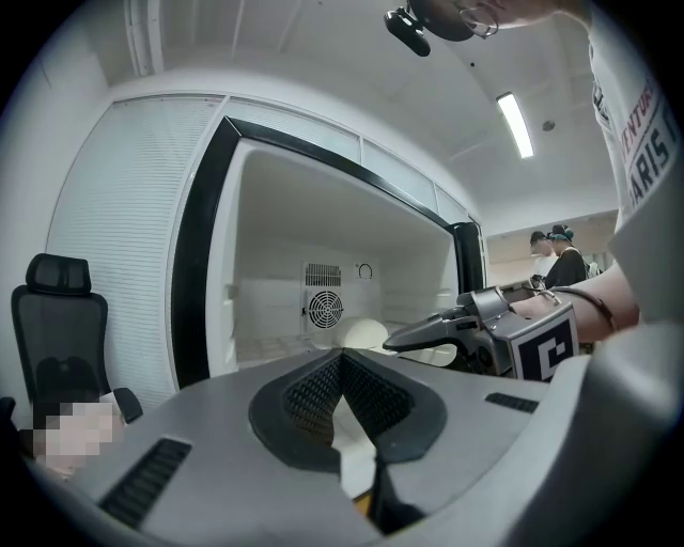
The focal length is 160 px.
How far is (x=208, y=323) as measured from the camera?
2.92 inches

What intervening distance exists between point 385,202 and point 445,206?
7.012 feet

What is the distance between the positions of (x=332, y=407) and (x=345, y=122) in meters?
1.683

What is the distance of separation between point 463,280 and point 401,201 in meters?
0.213

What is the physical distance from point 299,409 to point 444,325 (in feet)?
0.498

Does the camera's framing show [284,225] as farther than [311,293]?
No

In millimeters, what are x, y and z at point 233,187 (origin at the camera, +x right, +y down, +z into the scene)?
(-71, -56, 88)

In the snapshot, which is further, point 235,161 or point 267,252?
point 267,252

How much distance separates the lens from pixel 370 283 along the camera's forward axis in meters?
0.416

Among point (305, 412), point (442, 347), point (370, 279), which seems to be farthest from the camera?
point (370, 279)

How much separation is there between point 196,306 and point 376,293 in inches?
15.63

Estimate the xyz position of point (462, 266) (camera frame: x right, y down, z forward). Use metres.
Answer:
(0.239, -0.010, 0.275)

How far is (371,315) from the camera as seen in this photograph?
0.407 metres

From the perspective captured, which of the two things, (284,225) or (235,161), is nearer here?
(235,161)

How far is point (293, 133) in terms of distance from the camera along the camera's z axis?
84.0cm

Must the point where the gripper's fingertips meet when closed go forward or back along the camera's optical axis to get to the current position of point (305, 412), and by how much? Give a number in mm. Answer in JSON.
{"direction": "back", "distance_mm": 44}

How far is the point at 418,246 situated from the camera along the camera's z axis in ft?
1.096

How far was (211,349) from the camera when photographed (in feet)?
0.238

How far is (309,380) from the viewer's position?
7.3 cm

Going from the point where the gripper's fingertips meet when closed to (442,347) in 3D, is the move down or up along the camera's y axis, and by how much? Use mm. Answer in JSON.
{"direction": "down", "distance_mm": 101}

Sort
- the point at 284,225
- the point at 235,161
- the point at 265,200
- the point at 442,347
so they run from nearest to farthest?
the point at 235,161 → the point at 265,200 → the point at 284,225 → the point at 442,347

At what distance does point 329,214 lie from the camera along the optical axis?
7.86 inches

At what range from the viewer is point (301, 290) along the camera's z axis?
0.315 meters

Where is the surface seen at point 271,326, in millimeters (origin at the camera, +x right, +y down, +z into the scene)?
(-127, 100, 274)

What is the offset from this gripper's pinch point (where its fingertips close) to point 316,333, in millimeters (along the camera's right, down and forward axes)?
(-58, 75, 208)

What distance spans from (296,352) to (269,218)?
7.19 inches

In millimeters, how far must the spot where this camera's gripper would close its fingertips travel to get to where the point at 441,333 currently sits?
102
